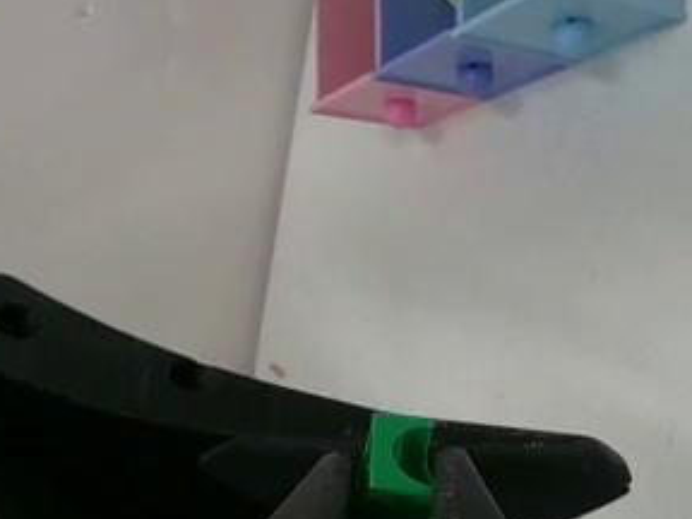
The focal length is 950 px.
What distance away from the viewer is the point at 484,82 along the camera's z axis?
0.500 meters

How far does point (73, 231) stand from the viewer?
2.437 ft

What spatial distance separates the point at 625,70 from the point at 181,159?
16.11 inches

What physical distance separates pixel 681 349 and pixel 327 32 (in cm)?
29.5

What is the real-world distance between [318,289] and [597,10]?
359mm

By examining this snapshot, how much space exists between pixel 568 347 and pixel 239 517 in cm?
31.2

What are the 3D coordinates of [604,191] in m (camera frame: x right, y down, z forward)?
(0.124, -0.033, 0.452)

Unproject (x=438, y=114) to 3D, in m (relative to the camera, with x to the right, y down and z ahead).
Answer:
(0.056, -0.086, 0.577)

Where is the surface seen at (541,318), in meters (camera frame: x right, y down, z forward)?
(0.101, 0.031, 0.485)

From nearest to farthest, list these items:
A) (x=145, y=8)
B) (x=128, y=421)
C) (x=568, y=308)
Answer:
(x=128, y=421)
(x=568, y=308)
(x=145, y=8)

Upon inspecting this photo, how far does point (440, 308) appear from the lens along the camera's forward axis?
568 millimetres

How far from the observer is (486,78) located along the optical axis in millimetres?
494

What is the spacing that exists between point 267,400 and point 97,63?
1.931 feet

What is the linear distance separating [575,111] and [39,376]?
0.362 meters

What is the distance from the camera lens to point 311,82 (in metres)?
0.758

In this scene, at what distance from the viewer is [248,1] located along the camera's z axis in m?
0.752

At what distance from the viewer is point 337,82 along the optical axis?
0.580 m

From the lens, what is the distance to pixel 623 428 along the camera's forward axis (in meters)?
0.426

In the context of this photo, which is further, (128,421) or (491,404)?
(491,404)

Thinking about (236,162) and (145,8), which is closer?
(145,8)

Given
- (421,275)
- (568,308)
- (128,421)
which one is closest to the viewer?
(128,421)

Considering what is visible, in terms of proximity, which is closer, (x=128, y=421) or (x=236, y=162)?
(x=128, y=421)

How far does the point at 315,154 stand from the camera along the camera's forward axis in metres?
0.737
